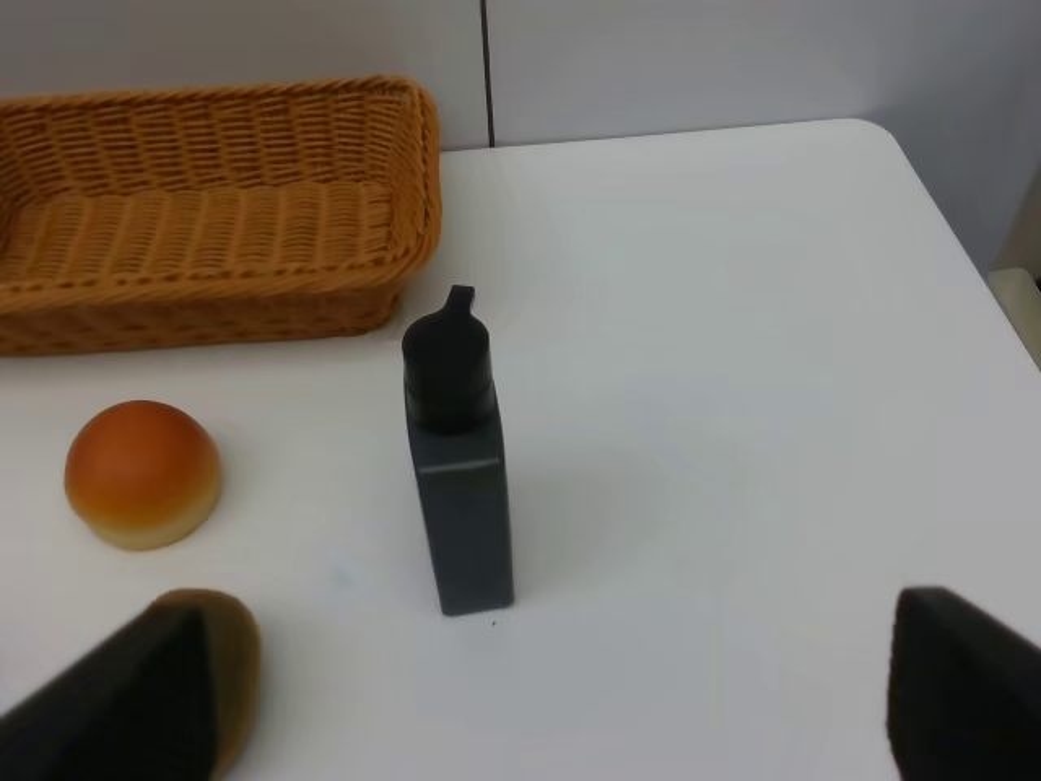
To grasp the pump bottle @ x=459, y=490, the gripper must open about 3.3 centimetres.
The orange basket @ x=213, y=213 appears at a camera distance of 63.8 centimetres.
